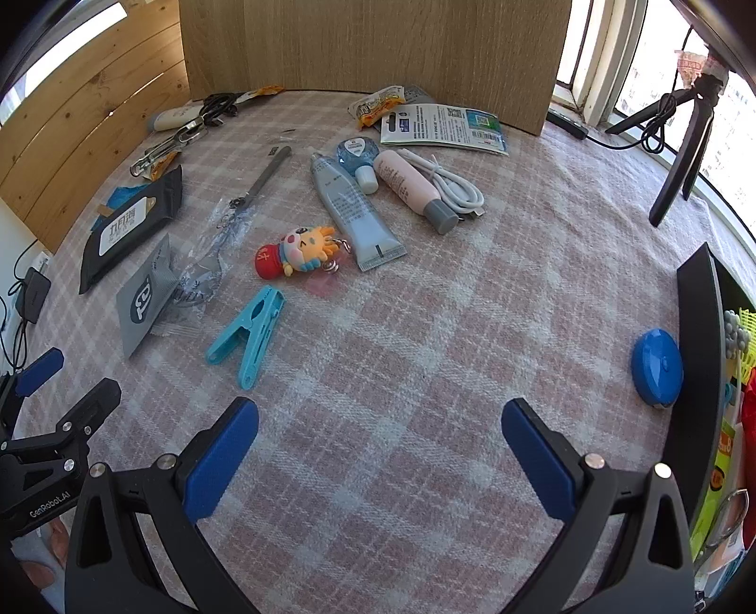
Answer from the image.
- Reading the picture as a north-up map, is the grey sachet located at <143, 300> further north than the pink bottle located at <411, 187>?
- No
- To decrease the gap between the grey sachet located at <143, 300> and the pink bottle located at <411, 187> by moving only the grey sachet located at <143, 300>, do I sweep it left or right in the image?
- Right
- Which side of the teal clothes peg located at <248, 338>, left or right in the image, would need padding to protect it from a sideways knock against the pink bottle located at <411, 187>?
- Right
- If I put my fingers on the left side of the small round bottle located at <357, 156>, from the camera's view, are they between the small round bottle located at <357, 156> and the grey sachet located at <143, 300>?
- Yes
